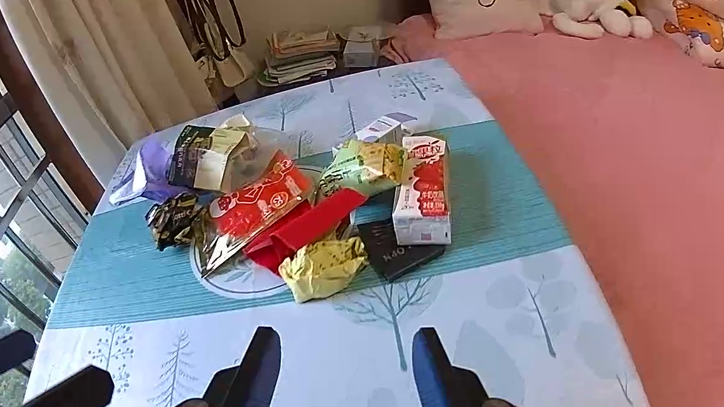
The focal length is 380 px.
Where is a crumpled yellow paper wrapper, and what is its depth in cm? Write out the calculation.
Location: (324, 268)
Edges: (288, 286), (364, 248)
Span in the image = sqrt((364 - 288)^2 + (286 - 248)^2) = 85 px
Physical span ≈ 8.4 cm
Distance = focal length * physical span / span in the image = 380 * 8.4 / 85 = 37.6 cm
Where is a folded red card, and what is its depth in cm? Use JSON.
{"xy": [309, 225], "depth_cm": 37.2}
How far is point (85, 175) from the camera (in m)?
0.831
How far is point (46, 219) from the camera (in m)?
0.776
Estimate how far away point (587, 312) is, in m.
0.294
